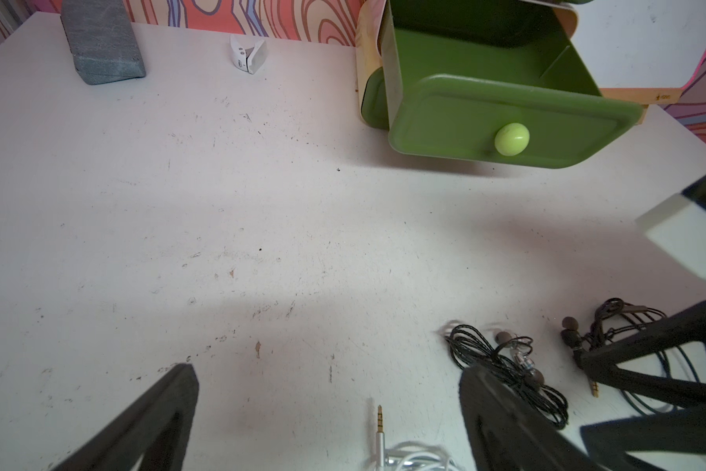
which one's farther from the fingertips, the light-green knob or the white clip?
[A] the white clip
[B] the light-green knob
[A] the white clip
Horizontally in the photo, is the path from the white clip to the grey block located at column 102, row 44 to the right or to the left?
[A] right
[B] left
[B] left
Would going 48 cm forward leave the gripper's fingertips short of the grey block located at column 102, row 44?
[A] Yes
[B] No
[B] No
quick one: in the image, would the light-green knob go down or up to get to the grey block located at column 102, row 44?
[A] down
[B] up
[B] up
